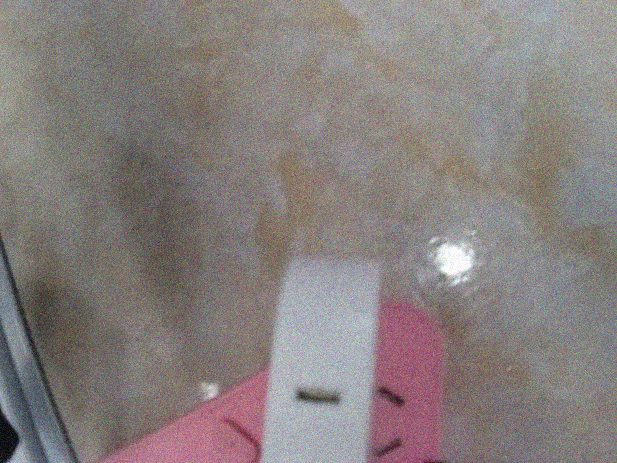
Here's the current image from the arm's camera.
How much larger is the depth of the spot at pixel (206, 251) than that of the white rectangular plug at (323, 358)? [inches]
4.3 inches.

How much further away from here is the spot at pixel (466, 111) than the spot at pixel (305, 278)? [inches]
3.8 inches.

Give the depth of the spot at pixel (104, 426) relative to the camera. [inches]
6.8 inches.

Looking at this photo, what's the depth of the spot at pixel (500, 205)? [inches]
6.6 inches.

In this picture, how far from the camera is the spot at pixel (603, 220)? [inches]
6.2 inches.

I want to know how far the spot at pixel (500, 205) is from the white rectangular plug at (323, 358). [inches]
4.6 inches.

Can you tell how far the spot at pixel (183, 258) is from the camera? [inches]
7.3 inches.

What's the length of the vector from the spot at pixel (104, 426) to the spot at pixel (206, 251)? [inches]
3.1 inches.

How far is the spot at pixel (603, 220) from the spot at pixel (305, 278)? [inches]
5.1 inches.

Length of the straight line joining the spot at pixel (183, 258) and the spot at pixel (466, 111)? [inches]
4.8 inches.

